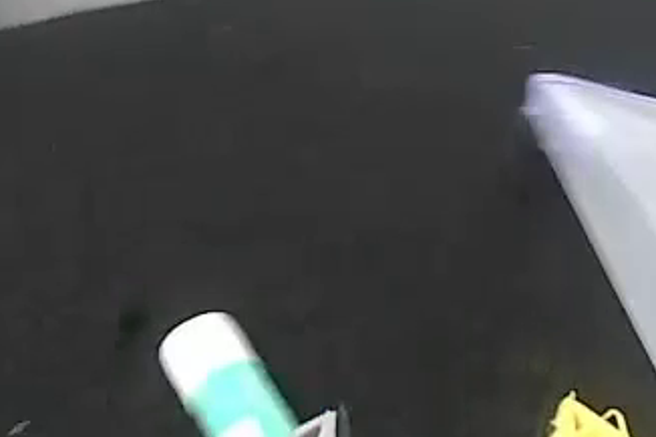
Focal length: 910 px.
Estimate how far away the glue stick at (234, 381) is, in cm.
23.0
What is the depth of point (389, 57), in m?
0.39
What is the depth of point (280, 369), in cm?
26.7
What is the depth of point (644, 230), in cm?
30.3
